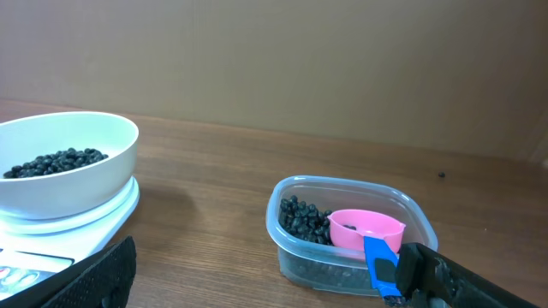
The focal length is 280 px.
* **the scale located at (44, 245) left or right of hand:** left
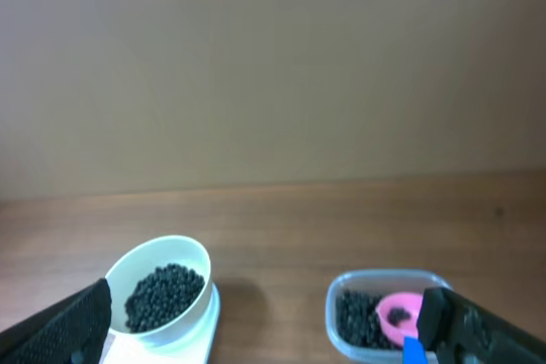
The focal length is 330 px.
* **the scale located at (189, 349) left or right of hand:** left
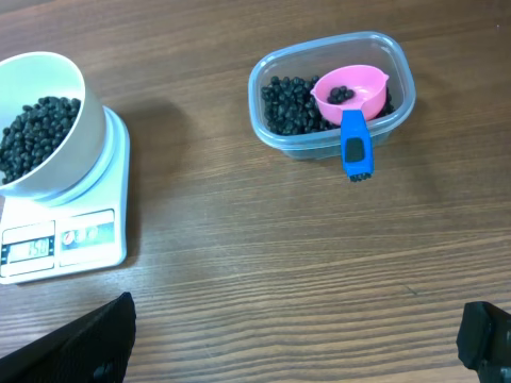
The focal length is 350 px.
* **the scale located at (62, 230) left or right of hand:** left
